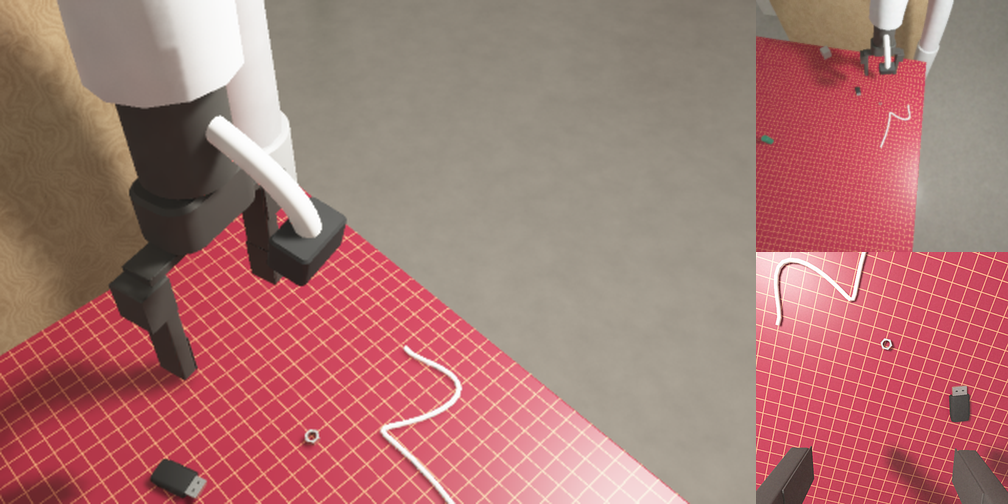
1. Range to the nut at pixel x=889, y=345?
~192 mm
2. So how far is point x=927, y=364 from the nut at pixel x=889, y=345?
~43 mm
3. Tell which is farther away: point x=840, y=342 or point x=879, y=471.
point x=879, y=471
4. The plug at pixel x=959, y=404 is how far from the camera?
~203 mm
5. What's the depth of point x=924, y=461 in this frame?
~226 mm
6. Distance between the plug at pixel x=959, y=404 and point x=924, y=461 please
~77 mm
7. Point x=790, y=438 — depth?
~218 mm
